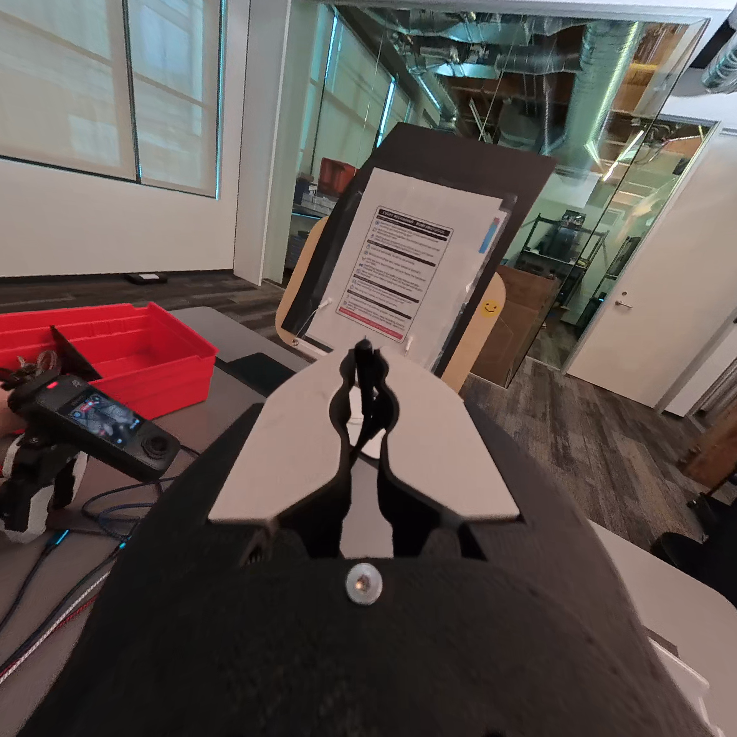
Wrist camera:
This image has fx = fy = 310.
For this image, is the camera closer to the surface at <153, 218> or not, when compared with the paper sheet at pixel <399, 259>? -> no
